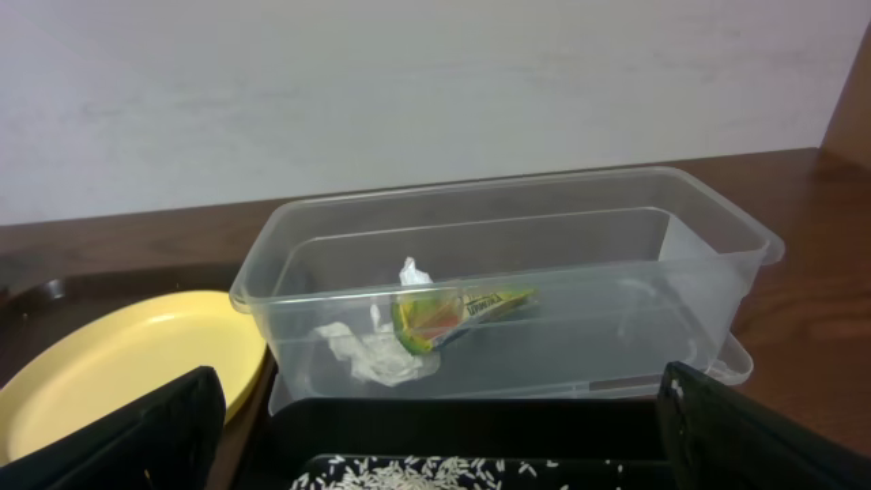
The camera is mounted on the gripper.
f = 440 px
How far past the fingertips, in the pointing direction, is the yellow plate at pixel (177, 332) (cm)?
about 24.1 cm
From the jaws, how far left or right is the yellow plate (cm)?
left 22.3 cm
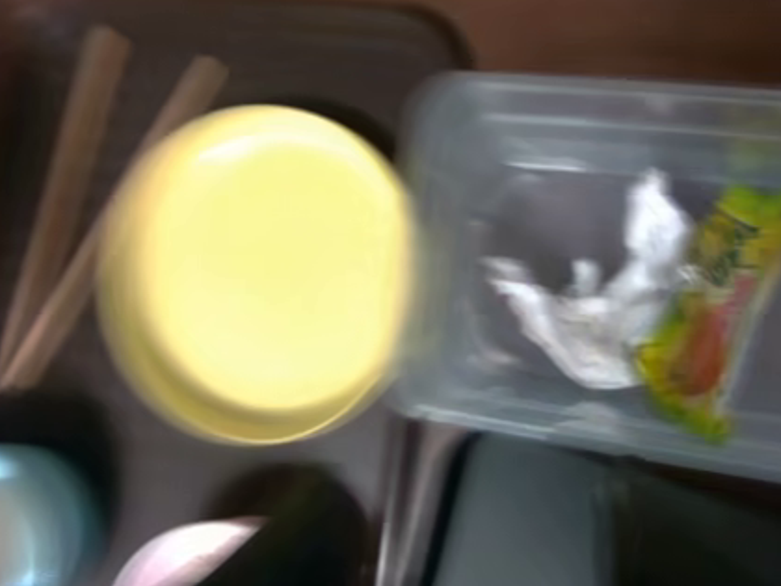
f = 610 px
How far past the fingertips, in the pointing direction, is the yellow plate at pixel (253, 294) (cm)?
about 24.7 cm
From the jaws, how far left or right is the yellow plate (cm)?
left 12.3 cm
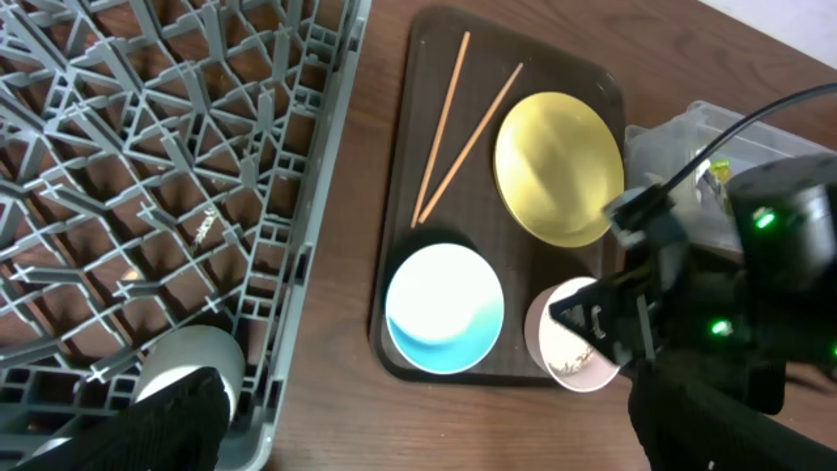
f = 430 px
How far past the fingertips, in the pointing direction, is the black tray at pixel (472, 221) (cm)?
about 36.1 cm
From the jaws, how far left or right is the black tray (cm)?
right 5.6 cm
